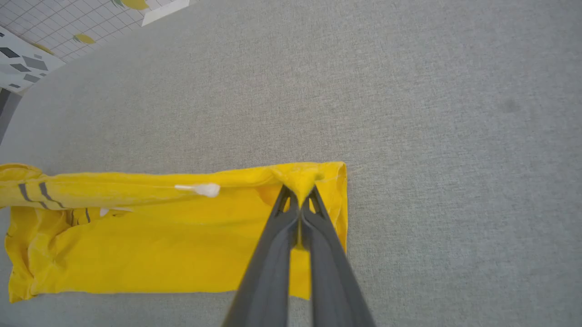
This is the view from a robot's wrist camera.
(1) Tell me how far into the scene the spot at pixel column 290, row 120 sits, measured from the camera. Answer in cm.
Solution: 21.8
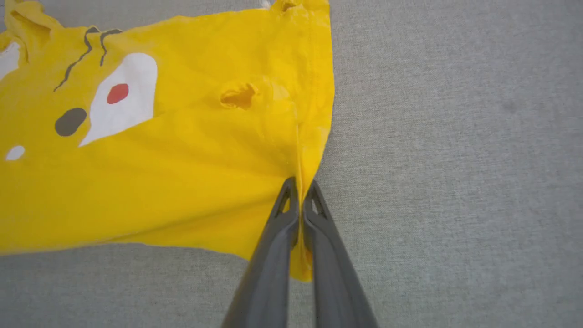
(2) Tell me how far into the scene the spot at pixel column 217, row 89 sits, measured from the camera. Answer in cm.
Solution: 15.5
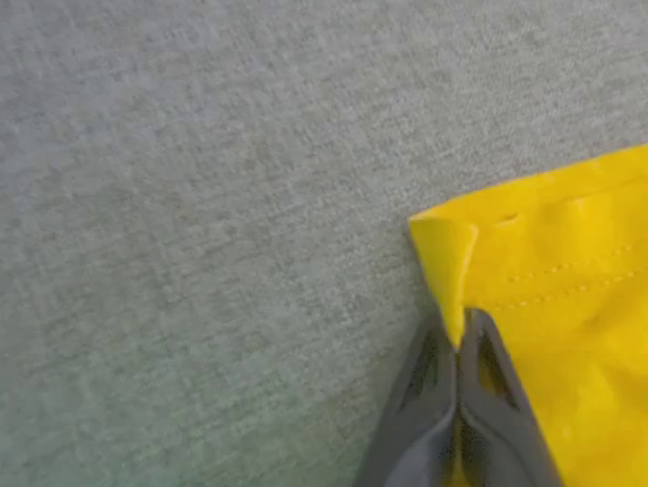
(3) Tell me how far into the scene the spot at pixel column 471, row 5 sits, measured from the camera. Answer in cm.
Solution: 10.6
